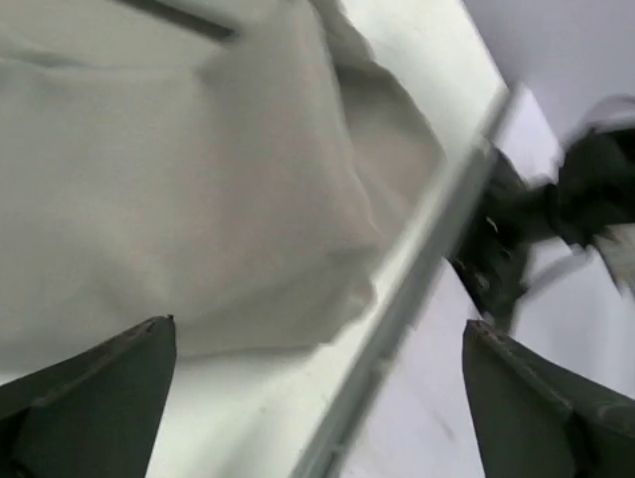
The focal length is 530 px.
<question>Point <624, 46> vs point <202, 410>: is the first one nearer the camera? (yes/no)</question>
<answer>No</answer>
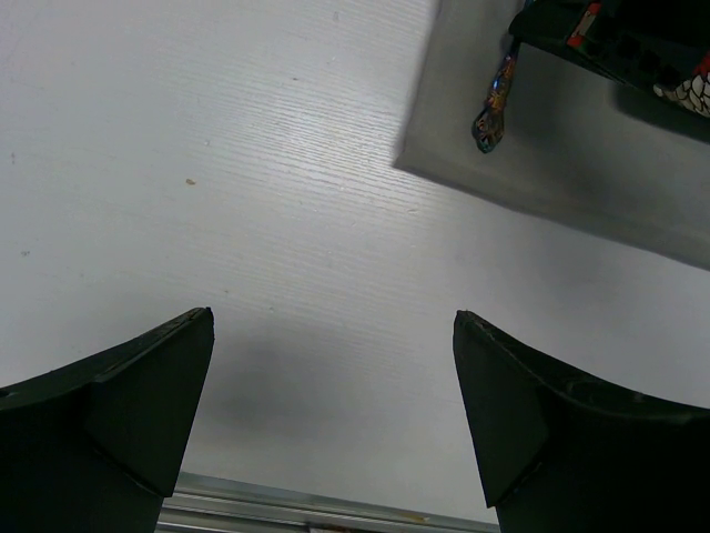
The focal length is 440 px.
<question>Point <205, 423> vs point <159, 484>: is the first one nearer the camera? (yes/no)</question>
<answer>No</answer>
